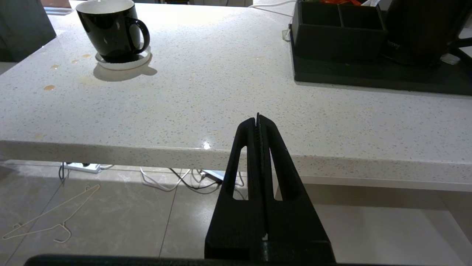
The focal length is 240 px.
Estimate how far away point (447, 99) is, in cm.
37.8
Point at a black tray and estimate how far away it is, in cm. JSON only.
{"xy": [446, 78], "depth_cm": 41.2}
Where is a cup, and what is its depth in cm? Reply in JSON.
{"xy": [110, 21], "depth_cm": 37.5}
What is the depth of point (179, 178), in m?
1.276
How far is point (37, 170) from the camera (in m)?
1.312
